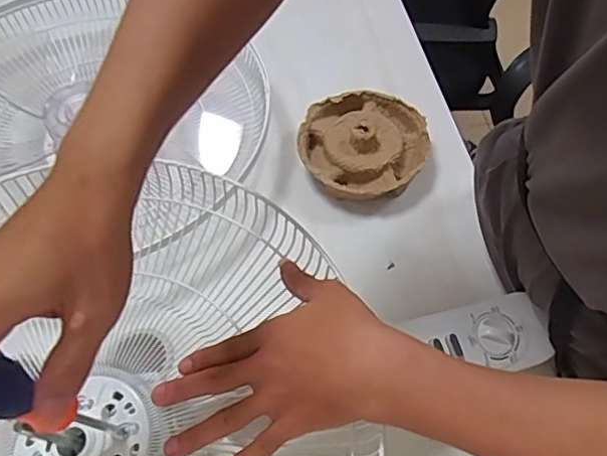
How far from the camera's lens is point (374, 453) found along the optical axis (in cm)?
39.6

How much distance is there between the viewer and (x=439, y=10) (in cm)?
139.6

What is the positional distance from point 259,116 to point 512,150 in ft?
1.108

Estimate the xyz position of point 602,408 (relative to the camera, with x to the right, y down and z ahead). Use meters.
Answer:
(0.172, 0.104, 0.331)

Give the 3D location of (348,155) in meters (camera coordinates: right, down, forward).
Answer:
(0.057, -0.090, 0.746)

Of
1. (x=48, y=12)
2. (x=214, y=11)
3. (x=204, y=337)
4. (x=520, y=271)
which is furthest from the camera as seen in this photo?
(x=48, y=12)

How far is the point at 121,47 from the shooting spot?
1.135ft

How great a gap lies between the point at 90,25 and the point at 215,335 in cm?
50.0

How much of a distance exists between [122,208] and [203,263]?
1.211ft

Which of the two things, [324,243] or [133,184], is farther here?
[324,243]

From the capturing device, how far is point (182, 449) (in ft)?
1.442

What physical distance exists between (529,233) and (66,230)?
38.3 centimetres

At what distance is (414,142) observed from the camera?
761mm

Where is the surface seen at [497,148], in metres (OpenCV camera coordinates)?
(0.199, -0.081, 0.599)

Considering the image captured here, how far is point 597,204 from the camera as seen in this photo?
364 millimetres

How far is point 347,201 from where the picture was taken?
0.741 meters

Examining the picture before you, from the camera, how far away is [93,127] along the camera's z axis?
0.331 metres

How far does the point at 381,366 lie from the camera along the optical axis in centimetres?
36.4

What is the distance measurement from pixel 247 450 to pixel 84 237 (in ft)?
0.691

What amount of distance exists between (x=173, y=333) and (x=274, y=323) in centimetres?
26.4

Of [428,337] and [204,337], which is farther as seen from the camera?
[204,337]

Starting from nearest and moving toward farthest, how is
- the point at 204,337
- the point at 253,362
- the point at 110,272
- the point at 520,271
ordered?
1. the point at 110,272
2. the point at 253,362
3. the point at 520,271
4. the point at 204,337

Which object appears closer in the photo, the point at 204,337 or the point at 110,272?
the point at 110,272
